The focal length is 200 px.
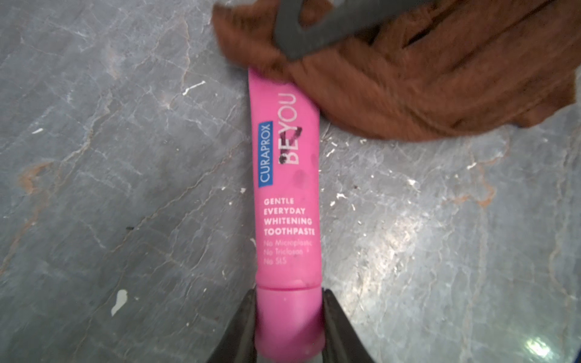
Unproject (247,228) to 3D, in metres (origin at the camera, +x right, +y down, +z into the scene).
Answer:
(-0.022, 0.023, 0.111)

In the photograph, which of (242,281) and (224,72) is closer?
(242,281)

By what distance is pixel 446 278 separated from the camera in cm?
10.8

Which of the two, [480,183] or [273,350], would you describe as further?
[480,183]

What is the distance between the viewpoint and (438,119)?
0.117 meters

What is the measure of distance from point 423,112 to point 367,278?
9.2 cm

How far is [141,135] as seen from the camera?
0.393 ft

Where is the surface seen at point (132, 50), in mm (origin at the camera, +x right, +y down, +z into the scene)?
(-100, -80, 131)

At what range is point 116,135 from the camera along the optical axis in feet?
0.391

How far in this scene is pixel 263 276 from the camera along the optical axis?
8.0 centimetres

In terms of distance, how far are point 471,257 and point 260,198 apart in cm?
11.8

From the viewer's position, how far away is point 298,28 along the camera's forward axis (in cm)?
9.4

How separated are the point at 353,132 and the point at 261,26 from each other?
72mm

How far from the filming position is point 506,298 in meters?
0.107

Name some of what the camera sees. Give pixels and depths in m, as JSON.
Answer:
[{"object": "pink plastic toothpaste tube", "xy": [287, 204], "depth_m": 0.086}, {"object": "bunched brown terry cloth", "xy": [424, 88], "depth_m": 0.119}]

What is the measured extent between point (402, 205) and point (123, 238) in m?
0.153

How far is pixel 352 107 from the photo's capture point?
0.110 m

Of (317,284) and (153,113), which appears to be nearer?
(317,284)
